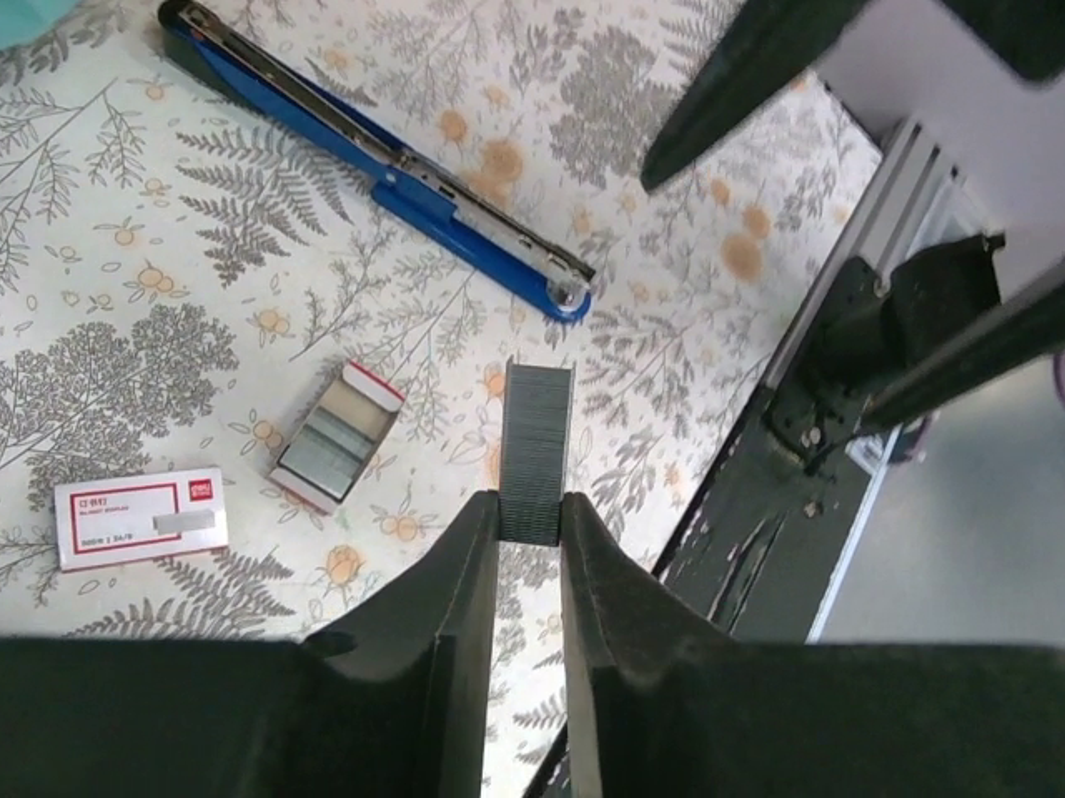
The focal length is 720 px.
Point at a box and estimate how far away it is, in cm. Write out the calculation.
Pixel: (147, 516)
Opposite edges: (135, 478), (146, 557)
Size in pixels = sqrt((146 - 135)^2 + (557 - 478)^2) = 80 px
True size: about 3.7 cm
Depth = focal length * true size / size in pixels = 720 * 3.7 / 80 = 33.3 cm
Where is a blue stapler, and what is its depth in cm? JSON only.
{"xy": [416, 190], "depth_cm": 41.8}
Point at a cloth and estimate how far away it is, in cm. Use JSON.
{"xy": [118, 270], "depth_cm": 35.6}
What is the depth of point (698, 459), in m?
0.49
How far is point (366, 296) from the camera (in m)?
0.41
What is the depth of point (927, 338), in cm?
45.0
